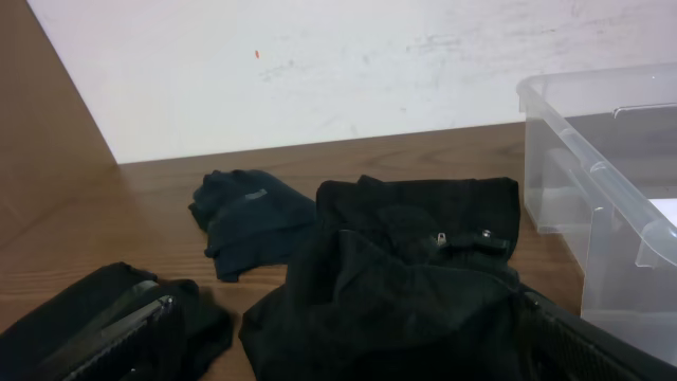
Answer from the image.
Which way does the black garment at (255, 216) have to go in the picture to reach the container at (630, 135)? Up or down?
Options: up | down
-> up
To back the gripper away from the container at (630, 135) along the image's horizontal axis, should it move left or right?
Options: left | right
-> left
For the black garment at (255, 216) to end up at the container at (630, 135), does it shift right or left?
Options: right | left
-> right
